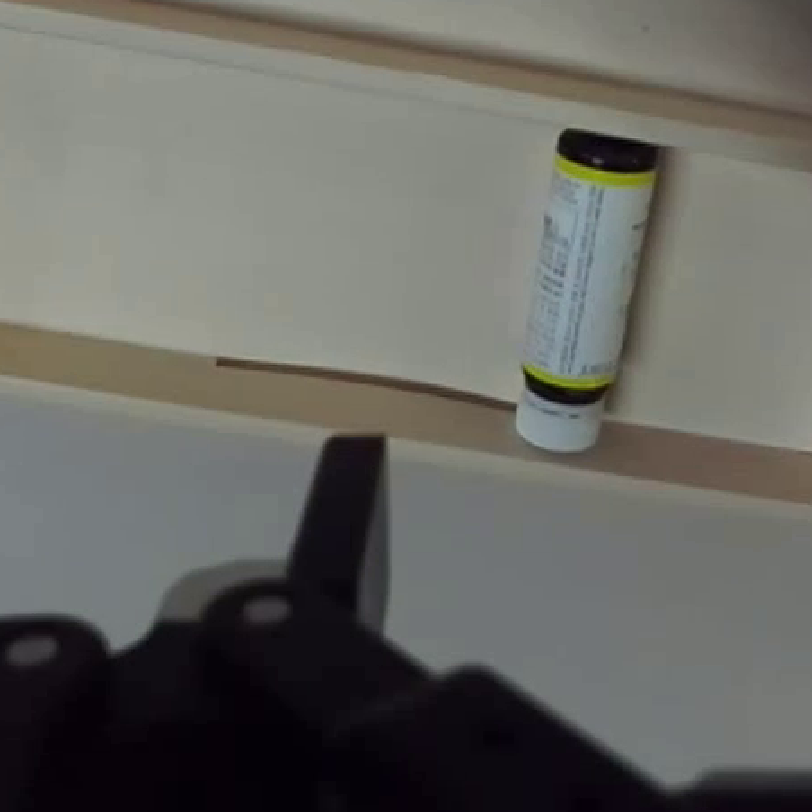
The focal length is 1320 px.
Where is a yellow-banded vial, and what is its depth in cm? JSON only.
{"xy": [586, 270], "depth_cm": 30.5}
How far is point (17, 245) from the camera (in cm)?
32.2
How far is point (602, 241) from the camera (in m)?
0.302
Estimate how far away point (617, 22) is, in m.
0.300
